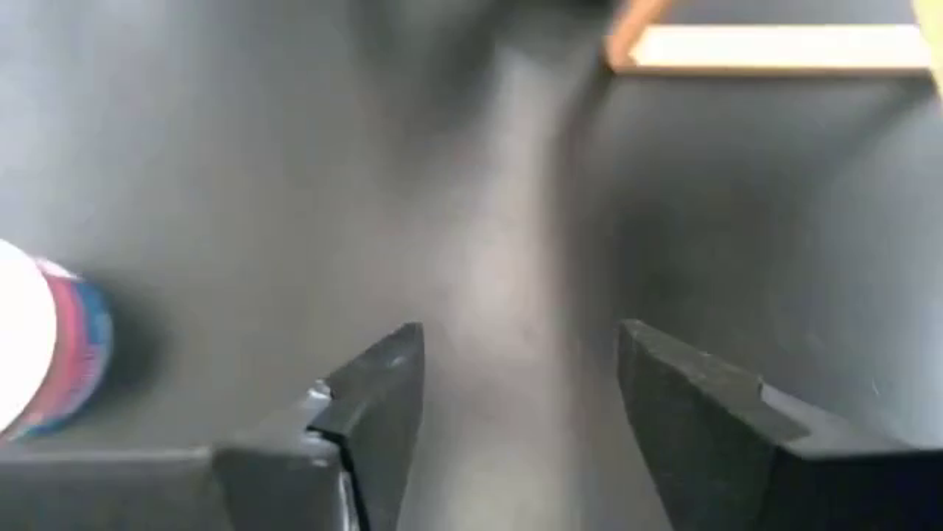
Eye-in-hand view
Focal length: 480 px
If I want the fingers aimed exactly at the white-lidded tin at pixel x=43, y=362, how do I shift them without going forward?
1: right by 16 cm and down by 4 cm
2: right by 16 cm and up by 4 cm
3: left by 16 cm and up by 4 cm
4: left by 16 cm and down by 4 cm
4: left by 16 cm and down by 4 cm
Ignoring left-right and up-down, how far ahead of the fingers along the gripper's pointing direction is the white-lidded tin at pixel x=43, y=362?
1: 5 cm
2: 15 cm
3: 9 cm
4: 3 cm
1: 5 cm
